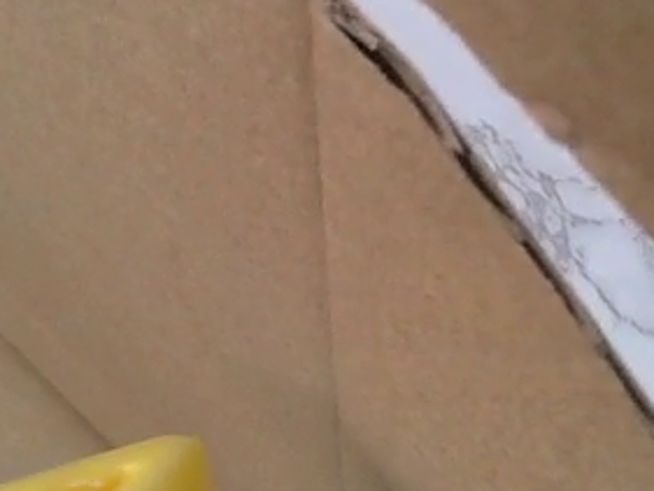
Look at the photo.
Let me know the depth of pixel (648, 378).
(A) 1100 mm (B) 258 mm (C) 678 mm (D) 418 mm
(B) 258 mm
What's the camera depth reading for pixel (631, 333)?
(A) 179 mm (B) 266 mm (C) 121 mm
(B) 266 mm
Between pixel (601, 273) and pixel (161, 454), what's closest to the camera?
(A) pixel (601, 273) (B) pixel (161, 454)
(B) pixel (161, 454)
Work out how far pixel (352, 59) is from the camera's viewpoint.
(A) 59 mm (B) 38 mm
(A) 59 mm
